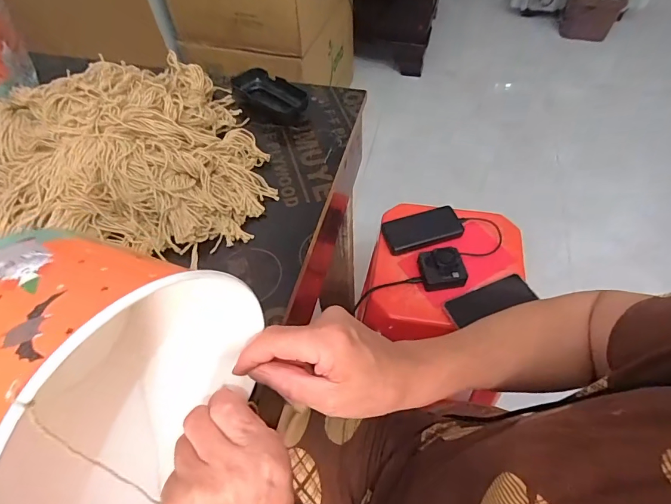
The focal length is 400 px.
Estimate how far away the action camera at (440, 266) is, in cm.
73.7
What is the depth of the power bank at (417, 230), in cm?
80.8
